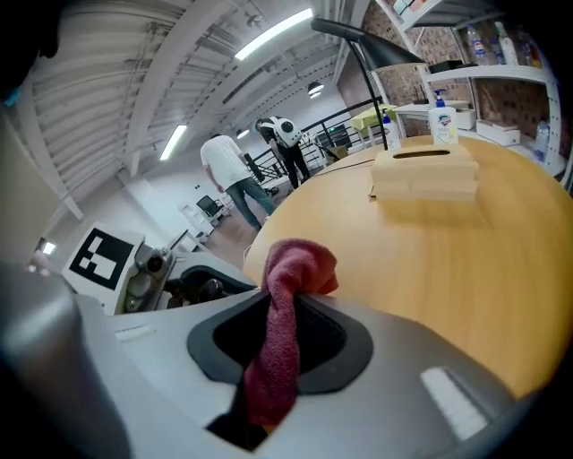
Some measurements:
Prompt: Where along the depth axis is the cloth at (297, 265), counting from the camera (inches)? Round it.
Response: 4in

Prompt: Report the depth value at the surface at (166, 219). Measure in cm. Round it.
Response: 310cm

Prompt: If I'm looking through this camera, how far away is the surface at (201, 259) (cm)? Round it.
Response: 15cm

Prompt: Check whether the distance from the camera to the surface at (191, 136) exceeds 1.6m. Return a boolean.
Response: true

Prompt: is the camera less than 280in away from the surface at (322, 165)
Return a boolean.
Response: true

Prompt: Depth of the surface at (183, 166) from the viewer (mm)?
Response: 3597mm

